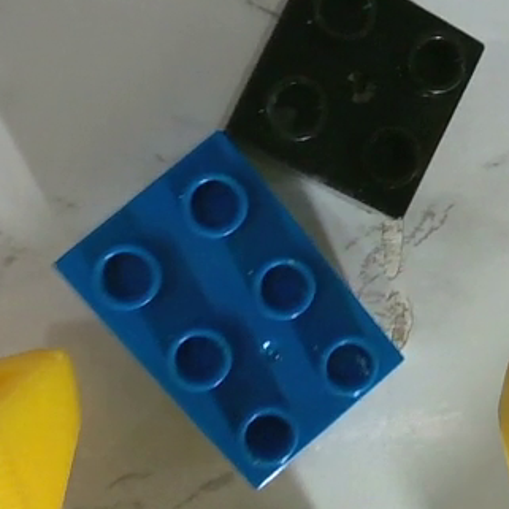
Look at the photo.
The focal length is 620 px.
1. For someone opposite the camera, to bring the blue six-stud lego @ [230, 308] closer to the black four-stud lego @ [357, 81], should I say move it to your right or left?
left
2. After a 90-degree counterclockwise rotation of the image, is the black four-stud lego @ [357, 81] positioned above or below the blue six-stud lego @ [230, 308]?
above
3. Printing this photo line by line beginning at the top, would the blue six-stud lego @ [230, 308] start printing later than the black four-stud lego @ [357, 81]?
yes
